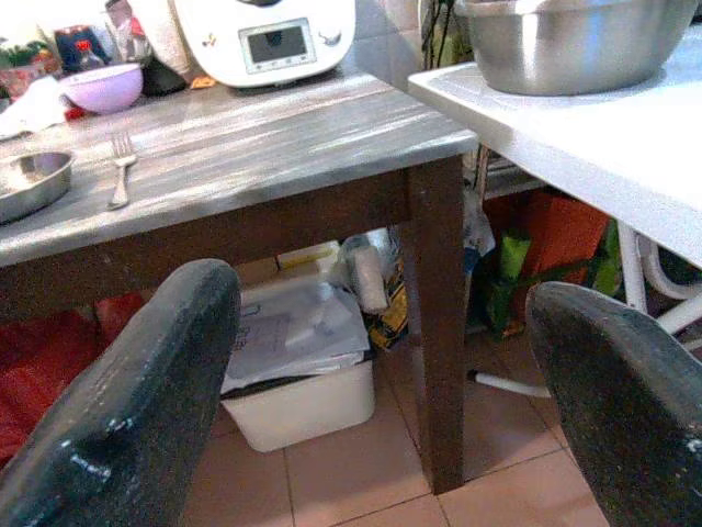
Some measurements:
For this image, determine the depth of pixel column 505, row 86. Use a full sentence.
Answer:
The z-distance from the camera to pixel column 505, row 86 is 21.8 inches.
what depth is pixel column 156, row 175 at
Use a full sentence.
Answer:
The camera sees pixel column 156, row 175 at a depth of 18.8 inches.
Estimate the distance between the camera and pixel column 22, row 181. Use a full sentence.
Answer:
Judging by eye, pixel column 22, row 181 is 19.7 inches from the camera.
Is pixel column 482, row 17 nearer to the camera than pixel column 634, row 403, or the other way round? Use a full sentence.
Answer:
In this photo, of pixel column 634, row 403 and pixel column 482, row 17, the one closer to the camera is pixel column 634, row 403.
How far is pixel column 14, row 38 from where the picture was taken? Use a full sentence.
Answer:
Pixel column 14, row 38 appears at a camera distance of 31.4 inches.
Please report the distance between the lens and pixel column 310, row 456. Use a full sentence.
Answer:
Pixel column 310, row 456 is at a depth of 38.7 inches.
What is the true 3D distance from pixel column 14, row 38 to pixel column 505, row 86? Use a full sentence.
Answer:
The distance separating pixel column 14, row 38 and pixel column 505, row 86 is roughly 33.6 inches.
